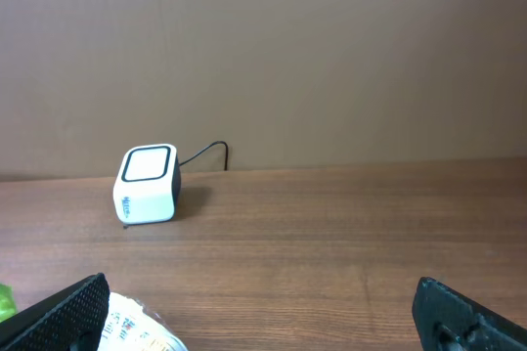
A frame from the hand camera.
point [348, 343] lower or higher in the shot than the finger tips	lower
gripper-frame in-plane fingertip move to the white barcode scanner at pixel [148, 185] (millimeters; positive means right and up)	[-171, -139]
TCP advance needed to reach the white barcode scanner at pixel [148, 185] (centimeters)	35
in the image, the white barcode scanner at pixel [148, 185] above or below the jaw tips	above
